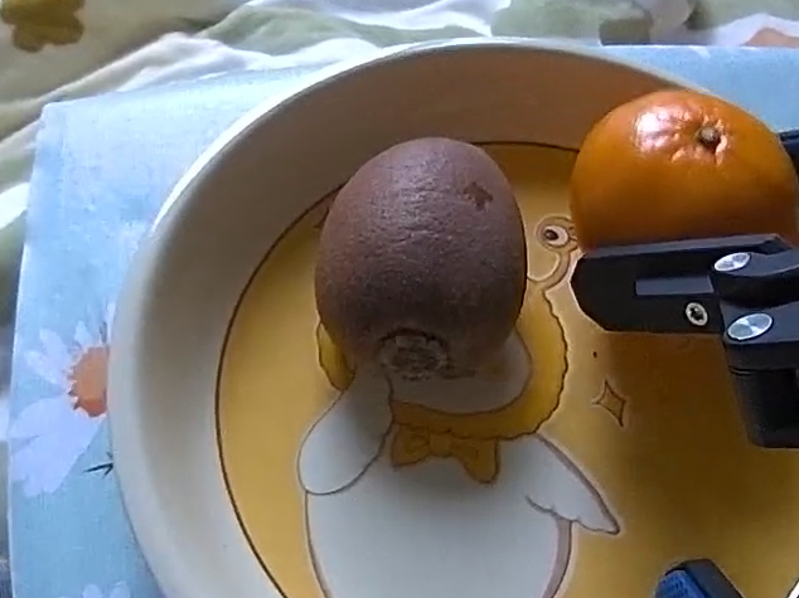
will need to grip the brown kiwi, how wide is it
Answer: ~0.047 metres
what depth is the big orange at (674, 161) at
Answer: ~0.155 metres
What distance separates the big orange at (674, 161) from the brown kiwi at (422, 236)?
Answer: ~0.058 metres
